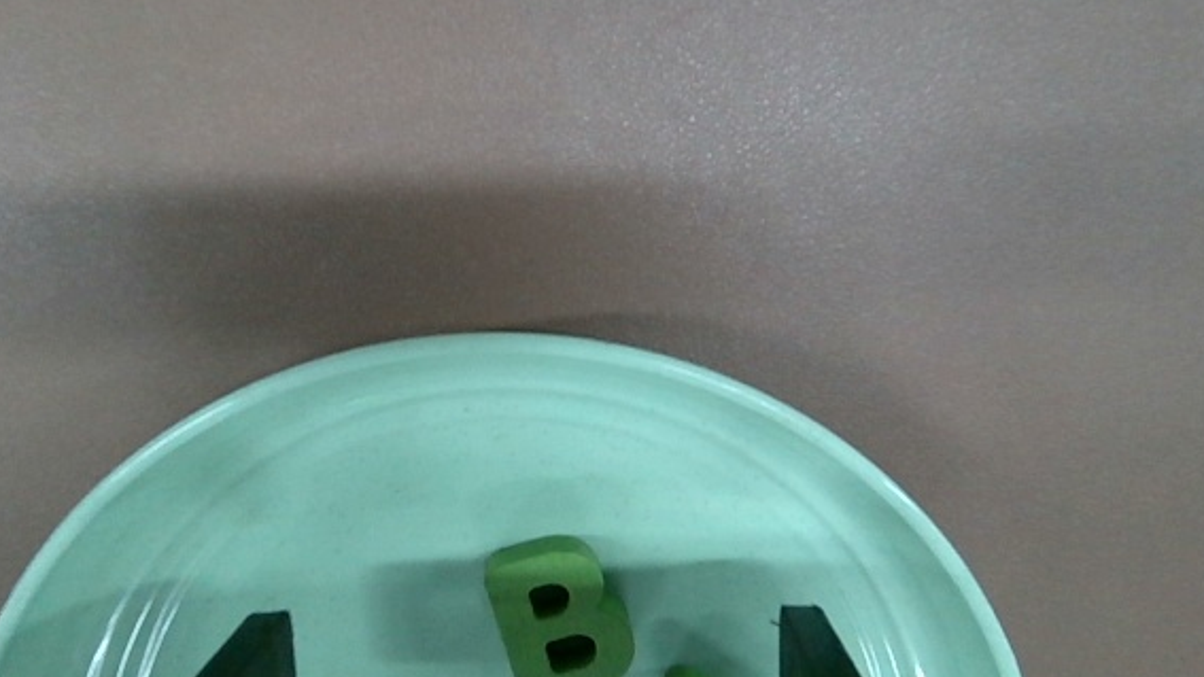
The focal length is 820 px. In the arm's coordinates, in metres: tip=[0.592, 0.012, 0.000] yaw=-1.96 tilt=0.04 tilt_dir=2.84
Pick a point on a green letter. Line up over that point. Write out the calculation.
Green letter: at (565, 629)
Spot straight below the gripper: (536, 622)
Offset right in the picture ~ 0.006 m
Offset up in the picture ~ 0.002 m
Picture right, in the arm's axes = (cos(yaw), sin(yaw)) = (cos(-1.96), sin(-1.96)) = (-0.379, -0.925)
Picture up, in the arm's axes = (-sin(yaw), cos(yaw)) = (0.925, -0.379)
Move = offset right * picture right + offset up * picture up = 0.006 * (-0.379, -0.925) + 0.002 * (0.925, -0.379) = (0.000, -0.006) m
Goal = tip + move = (0.592, 0.012) + (0.000, -0.006) = (0.592, 0.006) m
Distance to move = sqrt(0.000**2 + (-0.006)**2) = 0.006 m
Already lined up (within 0.02 m)? 0.006 < 0.02, so yes
